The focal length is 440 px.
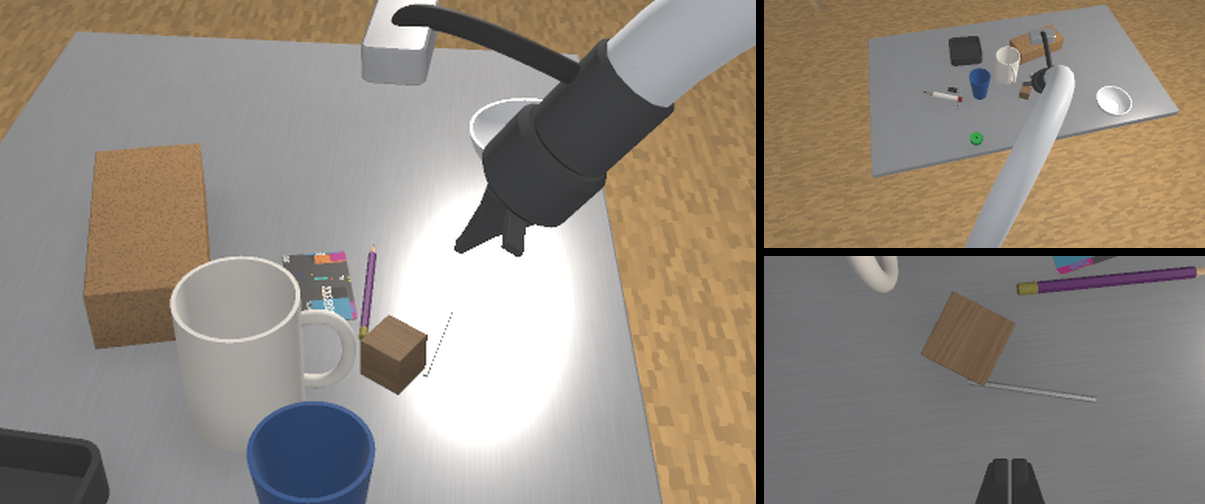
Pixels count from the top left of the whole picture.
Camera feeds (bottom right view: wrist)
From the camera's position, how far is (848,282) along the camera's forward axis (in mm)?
250

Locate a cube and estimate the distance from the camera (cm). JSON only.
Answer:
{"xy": [968, 339], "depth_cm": 21.8}

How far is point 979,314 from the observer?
216 millimetres

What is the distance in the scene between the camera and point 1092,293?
0.818ft

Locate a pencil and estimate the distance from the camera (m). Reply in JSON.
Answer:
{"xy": [1111, 280], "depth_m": 0.242}

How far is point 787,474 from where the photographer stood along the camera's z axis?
26.2cm

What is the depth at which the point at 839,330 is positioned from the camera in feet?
0.830
